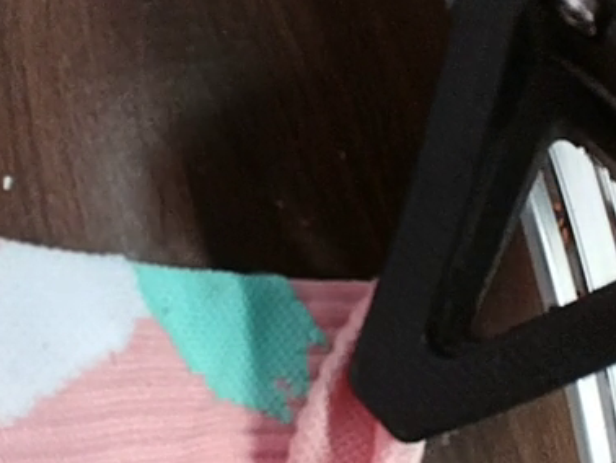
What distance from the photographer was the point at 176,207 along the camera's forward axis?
0.323 feet

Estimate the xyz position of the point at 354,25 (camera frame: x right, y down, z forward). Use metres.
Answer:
(0.011, -0.050, 0.127)

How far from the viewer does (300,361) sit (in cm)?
9.7

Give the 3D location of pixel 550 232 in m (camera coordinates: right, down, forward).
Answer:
(0.070, 0.000, 0.148)

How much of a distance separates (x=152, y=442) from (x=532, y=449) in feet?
0.331

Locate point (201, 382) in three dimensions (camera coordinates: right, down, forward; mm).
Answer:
(-18, 25, 90)

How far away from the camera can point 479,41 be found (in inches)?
2.52

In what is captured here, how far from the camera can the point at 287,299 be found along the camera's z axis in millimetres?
100

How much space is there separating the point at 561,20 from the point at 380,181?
6.5 centimetres

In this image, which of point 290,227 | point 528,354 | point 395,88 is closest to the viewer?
point 528,354

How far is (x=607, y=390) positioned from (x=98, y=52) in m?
0.169

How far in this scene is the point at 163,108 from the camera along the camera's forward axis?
101 mm

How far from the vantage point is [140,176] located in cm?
9.6

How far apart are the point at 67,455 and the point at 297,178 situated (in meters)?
0.068

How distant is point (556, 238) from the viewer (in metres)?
0.149

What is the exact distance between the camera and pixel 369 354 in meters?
0.080

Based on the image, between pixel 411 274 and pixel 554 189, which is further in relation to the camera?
pixel 554 189

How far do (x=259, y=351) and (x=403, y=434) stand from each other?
0.030 meters

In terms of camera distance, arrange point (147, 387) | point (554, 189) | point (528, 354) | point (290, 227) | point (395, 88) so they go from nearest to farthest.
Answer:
point (528, 354) < point (147, 387) < point (290, 227) < point (395, 88) < point (554, 189)

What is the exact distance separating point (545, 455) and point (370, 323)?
3.60 inches

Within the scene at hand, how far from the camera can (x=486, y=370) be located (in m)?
0.069

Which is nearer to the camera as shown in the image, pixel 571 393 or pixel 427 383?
pixel 427 383

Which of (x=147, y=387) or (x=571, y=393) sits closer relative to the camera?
(x=147, y=387)
